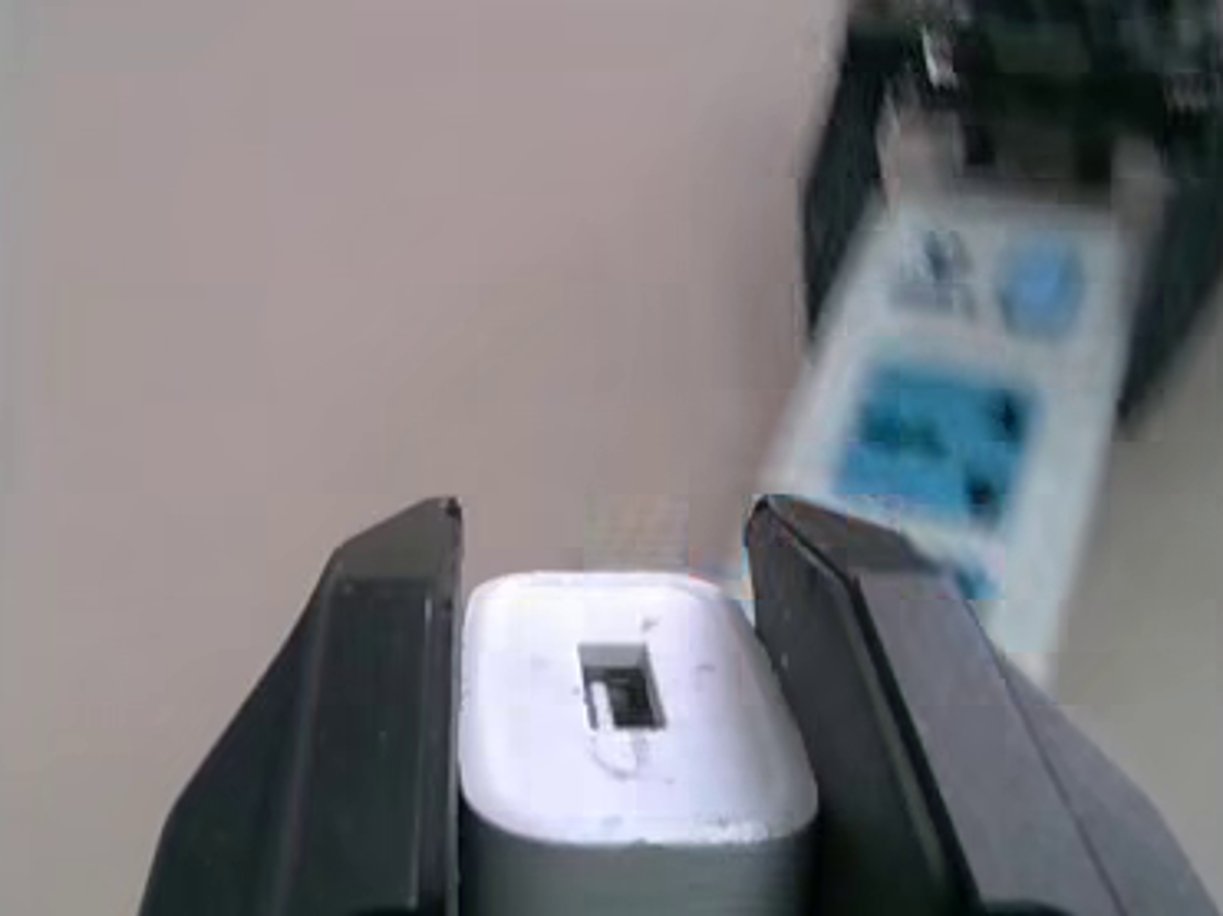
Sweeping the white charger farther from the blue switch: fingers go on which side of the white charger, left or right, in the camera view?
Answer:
Right.
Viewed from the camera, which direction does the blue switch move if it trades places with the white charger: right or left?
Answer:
Left.
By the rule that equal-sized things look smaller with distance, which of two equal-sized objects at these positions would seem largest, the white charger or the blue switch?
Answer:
The white charger.
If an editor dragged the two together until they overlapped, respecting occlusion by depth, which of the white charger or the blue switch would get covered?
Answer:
The blue switch.
